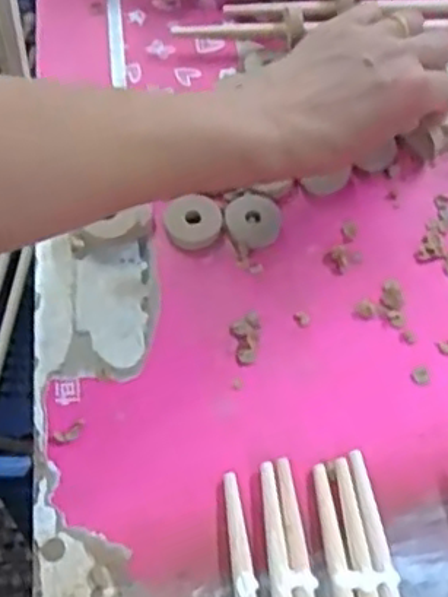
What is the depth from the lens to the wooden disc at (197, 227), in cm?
50.2
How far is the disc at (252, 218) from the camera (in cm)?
51.2
